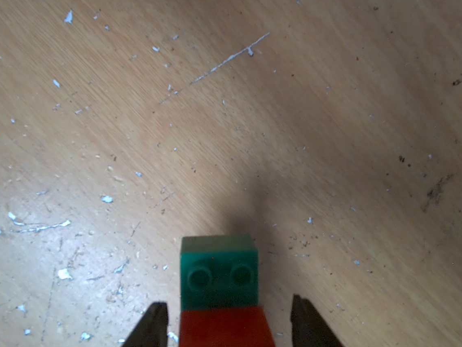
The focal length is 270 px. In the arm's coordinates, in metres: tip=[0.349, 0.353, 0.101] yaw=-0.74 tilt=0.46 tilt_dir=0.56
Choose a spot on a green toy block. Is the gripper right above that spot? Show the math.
Green toy block: at (219, 259)
Going straight down, the gripper lands at: (222, 317)
Gap right in the picture ≈ -0.001 m
Gap up in the picture ≈ 0.017 m
Picture right, in the arm's axes = (cos(yaw), sin(yaw)) = (cos(-0.74), sin(-0.74)) = (0.738, -0.674)
Picture up, in the arm's axes = (-sin(yaw), cos(yaw)) = (0.674, 0.738)
Move = gap right × picture right + gap up × picture up = -0.001 × (0.738, -0.674) + 0.017 × (0.674, 0.738) = (0.011, 0.013) m
Target = tip + move = (0.349, 0.353) + (0.011, 0.013) = (0.360, 0.366) m
Distance to move = √(0.011² + 0.013²) = 0.017 m
Lined up (within 0.02 m)? 0.017 < 0.02, so yes
